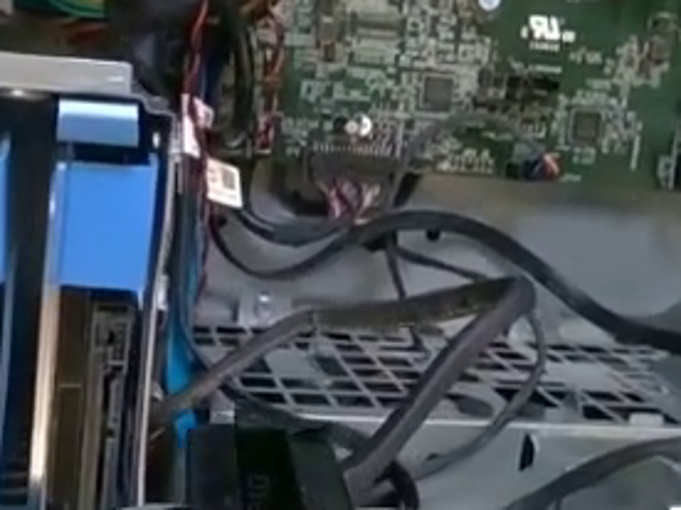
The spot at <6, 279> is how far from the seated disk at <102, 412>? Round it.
0.04 m
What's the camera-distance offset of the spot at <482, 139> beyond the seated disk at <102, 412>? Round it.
0.15 m
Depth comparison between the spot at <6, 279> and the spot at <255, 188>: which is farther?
the spot at <255, 188>
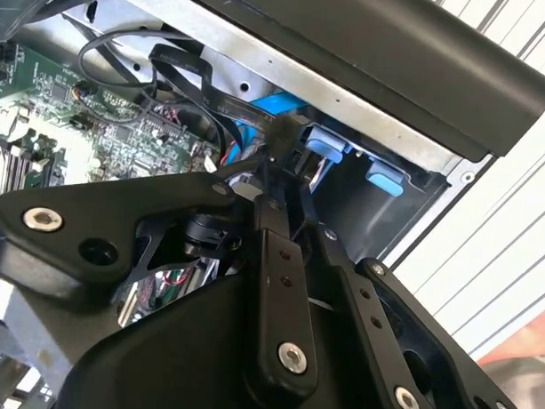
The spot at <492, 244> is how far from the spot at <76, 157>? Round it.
0.40 m
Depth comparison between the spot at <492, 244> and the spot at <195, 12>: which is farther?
the spot at <492, 244>
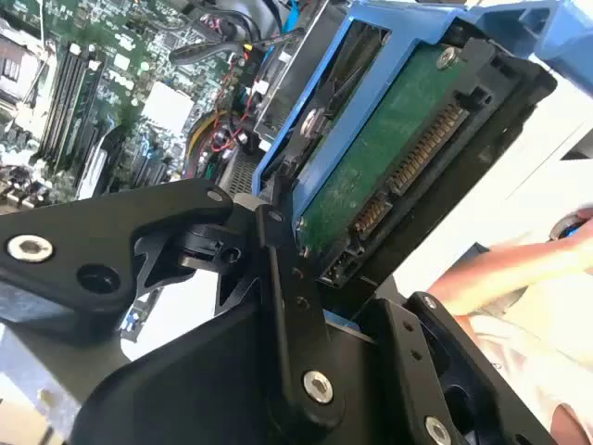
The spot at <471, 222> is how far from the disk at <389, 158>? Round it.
0.45 m
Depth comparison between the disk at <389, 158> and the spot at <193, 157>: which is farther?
the spot at <193, 157>
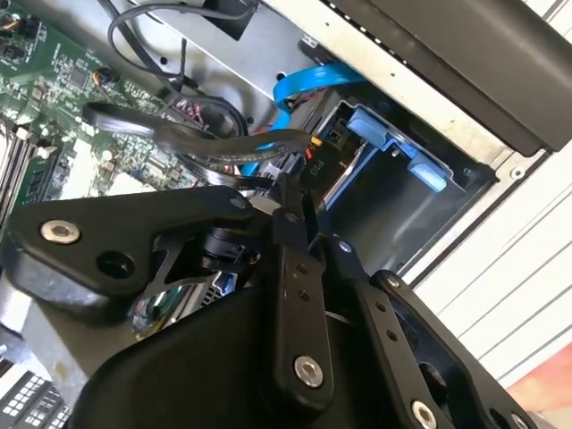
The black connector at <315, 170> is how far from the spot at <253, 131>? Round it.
0.15 m
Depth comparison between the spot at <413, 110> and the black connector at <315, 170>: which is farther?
the black connector at <315, 170>
